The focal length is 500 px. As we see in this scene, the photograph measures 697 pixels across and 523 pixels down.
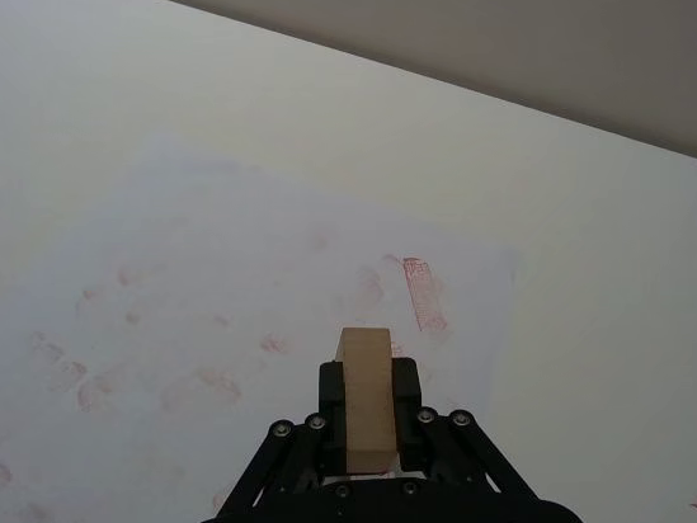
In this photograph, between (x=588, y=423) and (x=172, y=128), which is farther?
(x=172, y=128)

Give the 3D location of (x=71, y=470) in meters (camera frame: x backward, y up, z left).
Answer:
(-0.210, -0.087, 0.115)

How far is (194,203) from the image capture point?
0.271 meters

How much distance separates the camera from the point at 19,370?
0.225 m

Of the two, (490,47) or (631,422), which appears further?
(490,47)

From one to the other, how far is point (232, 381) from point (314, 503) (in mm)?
109

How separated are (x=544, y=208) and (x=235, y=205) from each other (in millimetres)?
170

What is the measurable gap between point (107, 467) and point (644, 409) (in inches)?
9.35

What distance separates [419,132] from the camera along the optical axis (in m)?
0.306

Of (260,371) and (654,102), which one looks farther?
(654,102)

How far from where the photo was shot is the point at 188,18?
1.162ft

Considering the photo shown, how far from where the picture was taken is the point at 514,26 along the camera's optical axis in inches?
12.54

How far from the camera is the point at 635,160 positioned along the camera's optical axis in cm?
29.5

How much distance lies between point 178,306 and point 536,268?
181 millimetres

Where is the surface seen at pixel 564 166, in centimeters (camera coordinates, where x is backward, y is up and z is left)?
(-29.0, 5.6, -12.7)

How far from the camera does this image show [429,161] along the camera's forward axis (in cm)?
29.4

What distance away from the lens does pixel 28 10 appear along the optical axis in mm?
348
